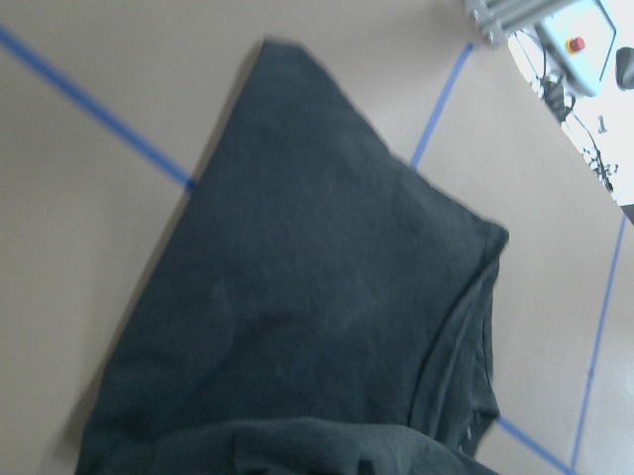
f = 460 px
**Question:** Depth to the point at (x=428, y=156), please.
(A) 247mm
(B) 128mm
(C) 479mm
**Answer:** C

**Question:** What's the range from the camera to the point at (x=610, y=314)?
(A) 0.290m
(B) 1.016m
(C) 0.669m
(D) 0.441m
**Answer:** C

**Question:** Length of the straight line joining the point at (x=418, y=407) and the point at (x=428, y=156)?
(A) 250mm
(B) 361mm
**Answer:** A

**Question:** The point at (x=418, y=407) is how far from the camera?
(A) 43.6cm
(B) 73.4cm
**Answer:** A

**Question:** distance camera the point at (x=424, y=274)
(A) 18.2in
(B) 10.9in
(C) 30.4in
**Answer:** A

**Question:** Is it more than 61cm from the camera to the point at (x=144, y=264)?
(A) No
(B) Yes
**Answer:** A

